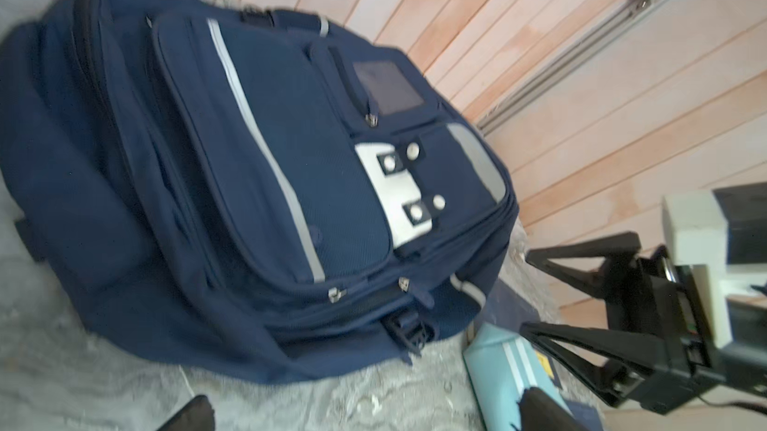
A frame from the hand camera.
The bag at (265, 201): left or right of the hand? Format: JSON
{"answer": "left"}
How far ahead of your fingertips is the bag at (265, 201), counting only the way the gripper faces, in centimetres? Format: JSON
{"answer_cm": 13.5}
